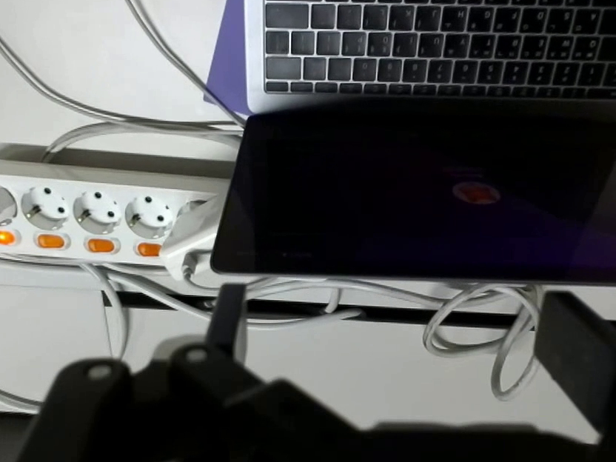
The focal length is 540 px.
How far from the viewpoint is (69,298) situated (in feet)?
1.745

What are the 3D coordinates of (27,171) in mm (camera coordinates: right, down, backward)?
(-226, -48, -432)

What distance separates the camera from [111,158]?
1.520 feet

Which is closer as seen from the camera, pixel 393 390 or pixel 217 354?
pixel 217 354

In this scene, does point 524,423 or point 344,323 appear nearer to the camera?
point 344,323

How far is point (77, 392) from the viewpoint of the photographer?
0.100 m

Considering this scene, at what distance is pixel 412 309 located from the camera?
0.537 meters

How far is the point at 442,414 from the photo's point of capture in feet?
1.977

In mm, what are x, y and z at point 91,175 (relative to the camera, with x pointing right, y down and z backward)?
(-177, -46, -440)

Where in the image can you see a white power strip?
(93,206)

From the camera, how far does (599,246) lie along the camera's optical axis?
292 millimetres

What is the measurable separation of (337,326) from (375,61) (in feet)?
0.848

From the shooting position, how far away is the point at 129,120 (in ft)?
1.468

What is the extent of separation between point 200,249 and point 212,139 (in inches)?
4.88

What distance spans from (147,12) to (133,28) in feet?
0.055

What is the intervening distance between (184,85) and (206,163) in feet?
0.221

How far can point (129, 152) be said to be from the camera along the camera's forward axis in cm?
46.0

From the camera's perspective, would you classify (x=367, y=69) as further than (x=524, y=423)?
No
